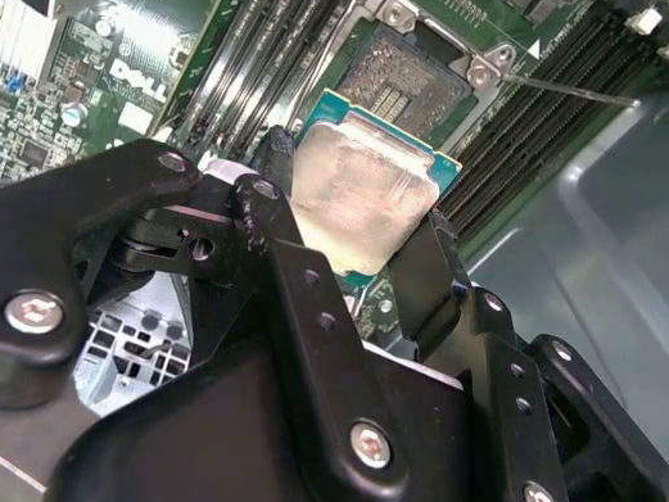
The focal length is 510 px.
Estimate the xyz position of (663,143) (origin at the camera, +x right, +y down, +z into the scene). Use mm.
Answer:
(137, -45, 212)

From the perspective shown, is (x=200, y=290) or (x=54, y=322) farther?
(x=200, y=290)

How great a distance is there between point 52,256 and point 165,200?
31mm

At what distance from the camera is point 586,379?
0.109 metres

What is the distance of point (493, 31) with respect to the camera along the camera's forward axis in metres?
0.210

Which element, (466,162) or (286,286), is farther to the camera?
(466,162)

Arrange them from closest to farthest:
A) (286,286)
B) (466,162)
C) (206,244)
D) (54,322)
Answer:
(54,322)
(286,286)
(206,244)
(466,162)

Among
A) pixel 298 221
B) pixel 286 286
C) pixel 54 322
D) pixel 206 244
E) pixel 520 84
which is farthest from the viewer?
pixel 520 84

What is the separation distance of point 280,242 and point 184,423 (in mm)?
40

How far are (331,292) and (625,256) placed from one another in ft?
0.534

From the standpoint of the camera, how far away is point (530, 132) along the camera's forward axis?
0.237 meters

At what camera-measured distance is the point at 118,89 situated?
223 mm

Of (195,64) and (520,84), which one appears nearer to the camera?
(195,64)

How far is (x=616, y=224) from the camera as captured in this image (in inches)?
8.39

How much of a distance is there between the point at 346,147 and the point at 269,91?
0.103 meters

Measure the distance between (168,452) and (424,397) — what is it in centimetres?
4.5

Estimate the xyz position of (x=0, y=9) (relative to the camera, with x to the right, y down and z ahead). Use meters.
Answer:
(-0.134, -0.097, 0.193)

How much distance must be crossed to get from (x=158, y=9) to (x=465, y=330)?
7.06 inches

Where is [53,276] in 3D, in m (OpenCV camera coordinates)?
(-0.037, 0.003, 0.065)

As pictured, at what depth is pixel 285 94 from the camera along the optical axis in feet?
0.735

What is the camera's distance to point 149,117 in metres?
0.232

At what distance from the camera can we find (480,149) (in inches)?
9.44

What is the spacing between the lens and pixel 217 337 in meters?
0.096
